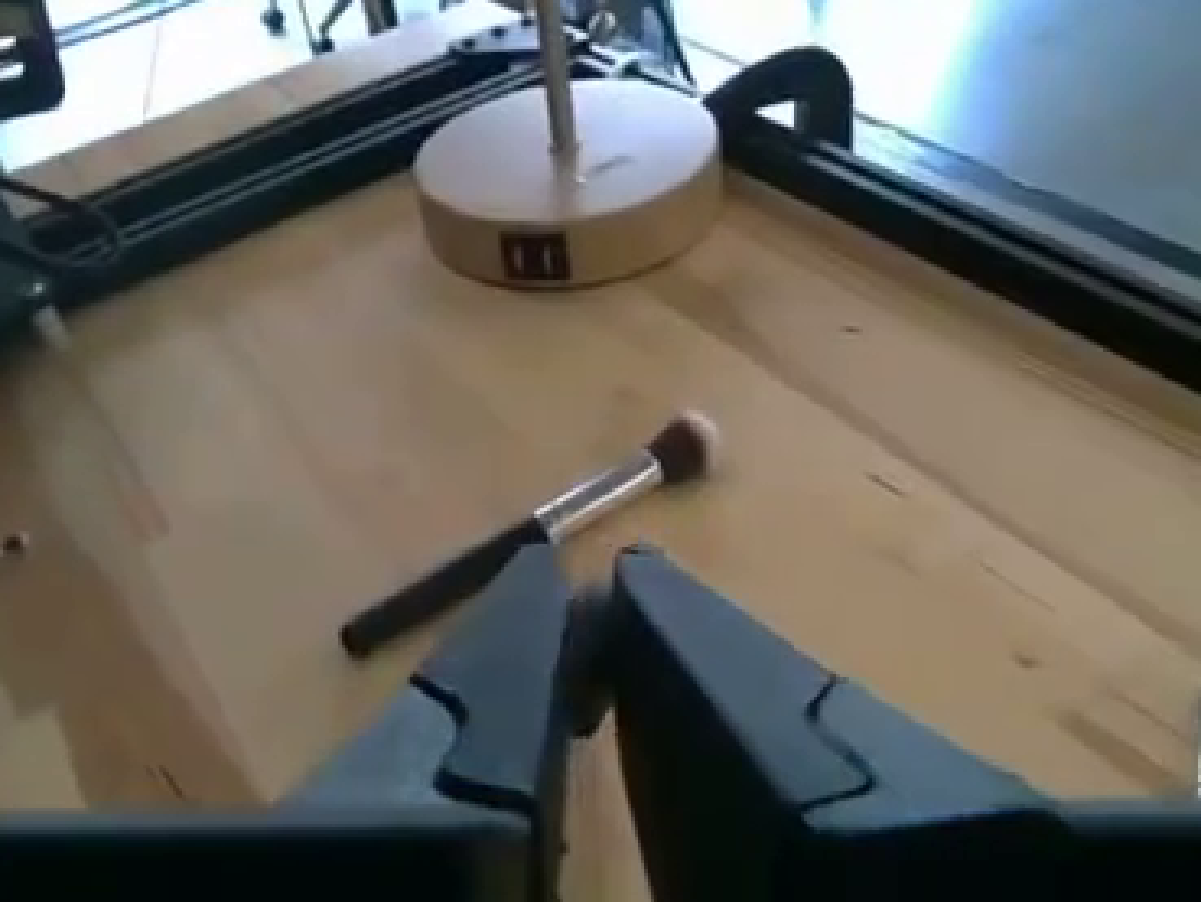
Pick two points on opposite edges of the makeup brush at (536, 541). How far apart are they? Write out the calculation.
Actual span ≈ 13.7 cm
Endpoints: (352, 655), (715, 431)
Span in pixels = sqrt((715 - 352)^2 + (655 - 431)^2) = 427 px
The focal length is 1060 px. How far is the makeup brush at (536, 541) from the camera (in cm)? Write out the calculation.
Distance = focal length * actual span / span in pixels = 1060 * 13.7 / 427 = 34.0 cm
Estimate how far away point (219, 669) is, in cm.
32.0
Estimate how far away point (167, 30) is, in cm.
313.3
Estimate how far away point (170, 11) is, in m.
3.26
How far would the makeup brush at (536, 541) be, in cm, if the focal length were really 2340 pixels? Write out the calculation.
Distance = focal length * actual span / span in pixels = 2340 * 13.7 / 427 = 75.1 cm
